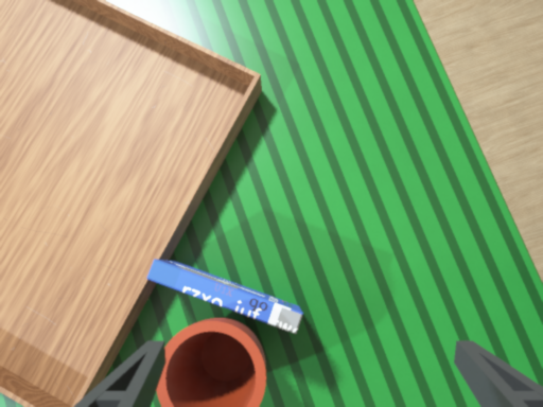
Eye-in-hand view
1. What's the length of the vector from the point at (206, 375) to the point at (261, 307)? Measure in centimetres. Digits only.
7
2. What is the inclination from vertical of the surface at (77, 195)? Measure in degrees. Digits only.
90
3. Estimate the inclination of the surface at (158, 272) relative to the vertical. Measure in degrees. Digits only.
90
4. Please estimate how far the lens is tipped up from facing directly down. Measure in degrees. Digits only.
9
